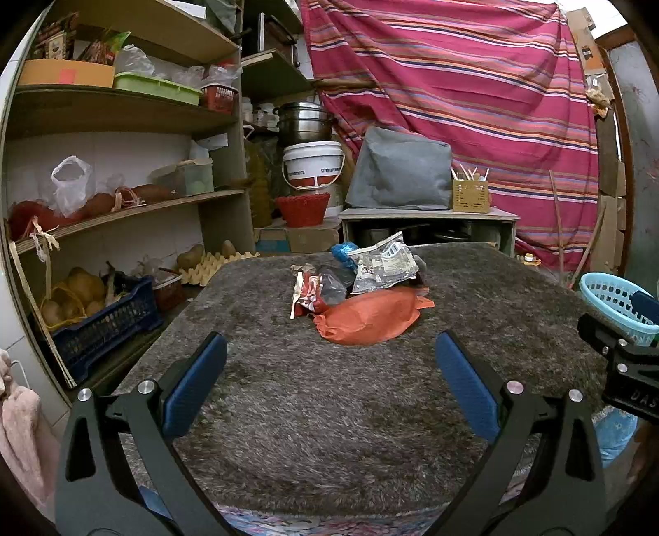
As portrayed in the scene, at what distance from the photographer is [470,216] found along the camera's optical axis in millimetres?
879

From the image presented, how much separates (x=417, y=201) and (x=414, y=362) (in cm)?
90.5

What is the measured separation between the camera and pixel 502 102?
38.30 inches

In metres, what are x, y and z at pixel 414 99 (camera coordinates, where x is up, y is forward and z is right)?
(0.871, 1.106, 0.453)

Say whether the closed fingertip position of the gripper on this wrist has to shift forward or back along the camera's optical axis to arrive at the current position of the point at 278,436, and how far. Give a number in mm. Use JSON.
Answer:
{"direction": "forward", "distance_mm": 50}

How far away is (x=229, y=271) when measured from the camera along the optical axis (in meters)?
0.598

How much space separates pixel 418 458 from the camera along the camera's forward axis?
0.472ft

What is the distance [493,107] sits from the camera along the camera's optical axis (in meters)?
1.013

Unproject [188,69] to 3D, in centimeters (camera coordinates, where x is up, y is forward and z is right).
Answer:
(68.3, 59.9, -50.0)

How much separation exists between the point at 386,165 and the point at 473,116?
669mm

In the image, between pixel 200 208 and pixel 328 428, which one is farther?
pixel 200 208

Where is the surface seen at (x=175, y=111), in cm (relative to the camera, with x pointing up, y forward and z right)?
(46.8, 57.7, -47.7)

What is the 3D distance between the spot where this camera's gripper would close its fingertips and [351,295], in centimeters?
20.6

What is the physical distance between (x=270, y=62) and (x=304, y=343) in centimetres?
109.0

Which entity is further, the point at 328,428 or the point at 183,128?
the point at 183,128

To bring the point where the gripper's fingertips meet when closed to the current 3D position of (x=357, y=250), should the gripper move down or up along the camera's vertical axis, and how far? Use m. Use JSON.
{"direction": "up", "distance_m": 0.055}

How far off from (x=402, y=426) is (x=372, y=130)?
1.158 meters

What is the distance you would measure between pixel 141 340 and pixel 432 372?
23.79 inches

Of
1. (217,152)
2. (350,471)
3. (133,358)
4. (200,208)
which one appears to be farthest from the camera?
(200,208)

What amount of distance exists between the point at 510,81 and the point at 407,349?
158.4 cm

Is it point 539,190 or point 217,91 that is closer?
point 217,91

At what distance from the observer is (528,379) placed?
18.2cm

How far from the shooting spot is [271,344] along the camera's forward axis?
31.7 centimetres

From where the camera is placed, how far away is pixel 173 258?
86.8 cm

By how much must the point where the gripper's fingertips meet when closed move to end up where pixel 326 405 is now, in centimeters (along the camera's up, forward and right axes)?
(-9.9, 8.4, -0.3)

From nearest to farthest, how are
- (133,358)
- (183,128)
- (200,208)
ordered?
(133,358) → (183,128) → (200,208)

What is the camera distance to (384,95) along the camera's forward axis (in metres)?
1.149
